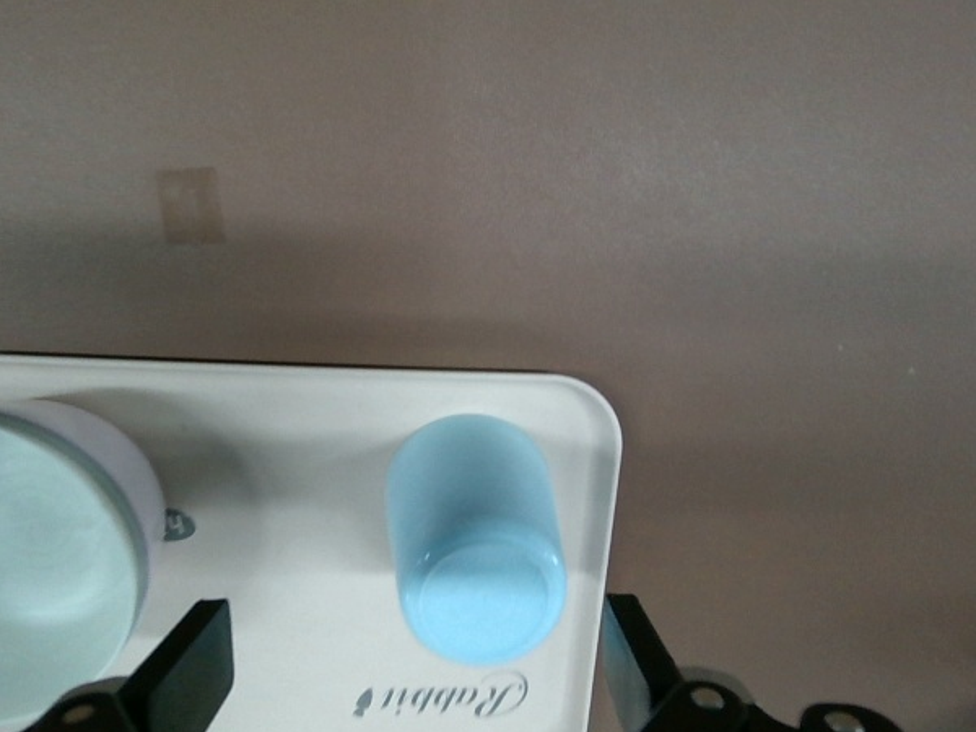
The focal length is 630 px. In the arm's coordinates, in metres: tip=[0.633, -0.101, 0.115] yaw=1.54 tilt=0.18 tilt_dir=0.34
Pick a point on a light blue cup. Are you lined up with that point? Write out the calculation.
Light blue cup: at (472, 513)
Where the gripper would land: (420, 526)
Gap right in the picture ≈ 0.017 m
Gap up in the picture ≈ 0.005 m
Picture right, in the arm's axes = (cos(yaw), sin(yaw)) = (cos(1.54), sin(1.54)) = (0.031, 1.000)
Picture up, in the arm's axes = (-sin(yaw), cos(yaw)) = (-1.000, 0.031)
Move = gap right · picture right + gap up · picture up = 0.017 · (0.031, 1.000) + 0.005 · (-1.000, 0.031) = (-0.004, 0.017) m
Target = tip + move = (0.633, -0.101) + (-0.004, 0.017) = (0.629, -0.084) m
Distance to move = √((-0.004)² + 0.017²) = 0.017 m
Lined up (within 0.02 m)? 0.017 < 0.02, so yes
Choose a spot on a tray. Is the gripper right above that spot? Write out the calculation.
Tray: at (269, 456)
Where the gripper would land: (420, 526)
Gap right in the picture ≈ -0.066 m
Gap up in the picture ≈ -0.003 m
Picture right, in the arm's axes = (cos(yaw), sin(yaw)) = (cos(1.54), sin(1.54)) = (0.031, 1.000)
Picture up, in the arm's axes = (-sin(yaw), cos(yaw)) = (-1.000, 0.031)
Move = gap right · picture right + gap up · picture up = -0.066 · (0.031, 1.000) + (-0.003) · (-1.000, 0.031) = (0.001, -0.066) m
Target = tip + move = (0.633, -0.101) + (0.001, -0.066) = (0.634, -0.167) m
Distance to move = √(0.001² + (-0.066)²) = 0.066 m
Lined up (within 0.02 m)? 0.066 ≥ 0.02, so no
